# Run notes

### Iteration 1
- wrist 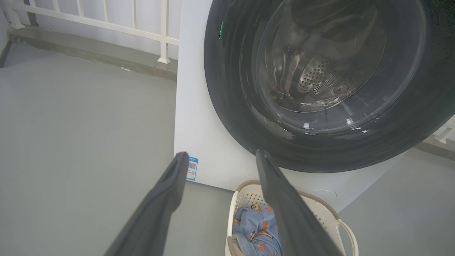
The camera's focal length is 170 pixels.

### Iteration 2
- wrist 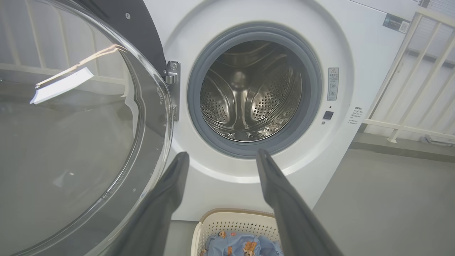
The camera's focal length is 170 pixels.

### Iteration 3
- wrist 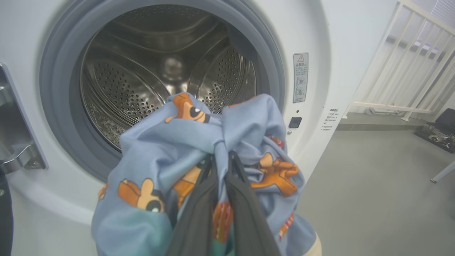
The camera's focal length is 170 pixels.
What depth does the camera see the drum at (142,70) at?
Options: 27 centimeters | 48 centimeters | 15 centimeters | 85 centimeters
48 centimeters
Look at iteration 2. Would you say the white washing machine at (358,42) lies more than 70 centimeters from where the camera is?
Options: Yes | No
No
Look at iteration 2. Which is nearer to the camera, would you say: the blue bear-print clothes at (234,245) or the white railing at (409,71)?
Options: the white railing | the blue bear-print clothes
the blue bear-print clothes
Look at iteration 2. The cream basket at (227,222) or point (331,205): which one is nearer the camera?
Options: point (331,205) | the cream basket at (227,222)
the cream basket at (227,222)
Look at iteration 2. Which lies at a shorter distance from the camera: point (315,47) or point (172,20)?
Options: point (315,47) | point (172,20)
point (172,20)
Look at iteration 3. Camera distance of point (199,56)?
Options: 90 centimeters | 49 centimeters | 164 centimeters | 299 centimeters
49 centimeters
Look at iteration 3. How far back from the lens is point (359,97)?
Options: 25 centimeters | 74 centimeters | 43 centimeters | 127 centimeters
127 centimeters
